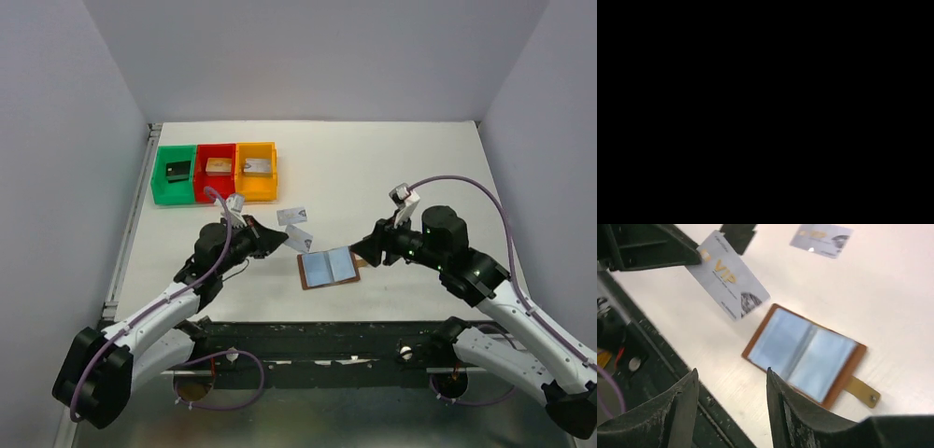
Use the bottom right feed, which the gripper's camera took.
Query: Tell me the distance between the camera and the grey VIP card @ (729, 274). Give it in inches. A rough figure will do.
Result: 10 in
Query: I'm curious how wide the grey VIP card @ (729, 274) is. Give it in inches. A rough figure will do.
Result: 2 in
Query: How long is the grey VIP card @ (729, 274) in reality? Give it in inches. A rough figure will do.
Result: 3 in
